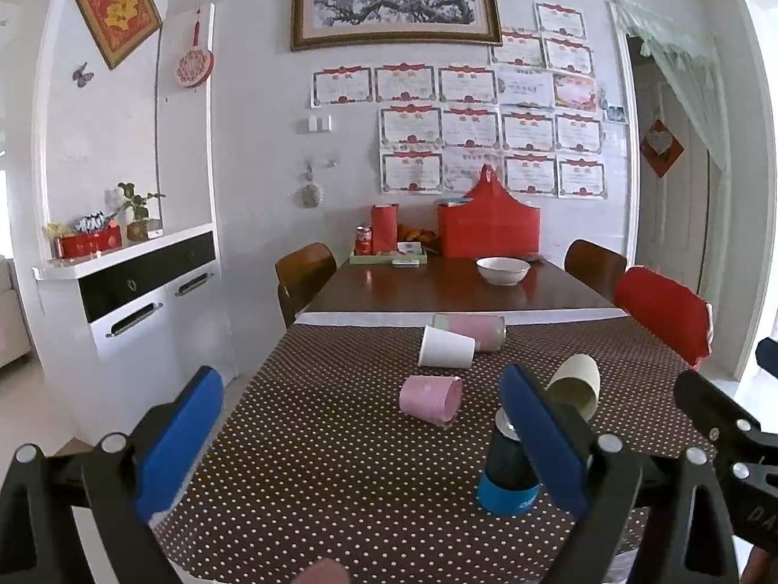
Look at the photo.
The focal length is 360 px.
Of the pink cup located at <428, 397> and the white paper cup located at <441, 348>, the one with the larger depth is the white paper cup.
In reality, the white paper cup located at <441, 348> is 6 centimetres wide.
